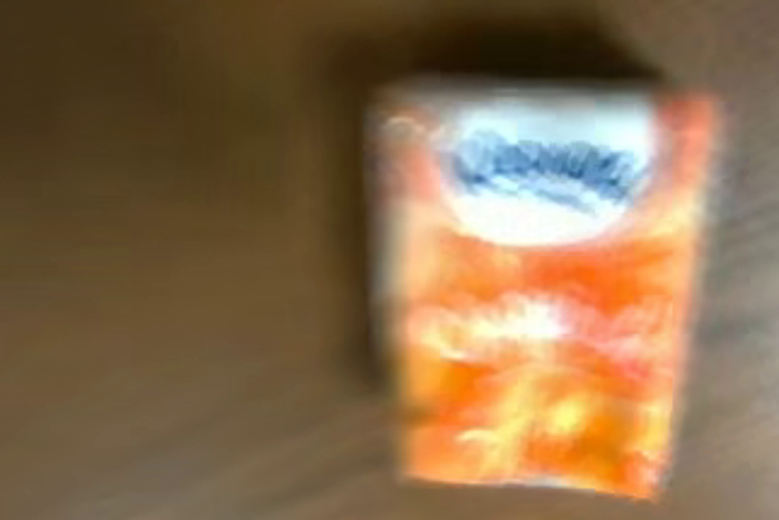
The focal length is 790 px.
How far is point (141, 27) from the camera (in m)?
0.146
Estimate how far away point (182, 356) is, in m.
0.171
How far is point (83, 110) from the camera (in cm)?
15.2
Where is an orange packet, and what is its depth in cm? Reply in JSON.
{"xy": [540, 180], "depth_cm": 12.9}
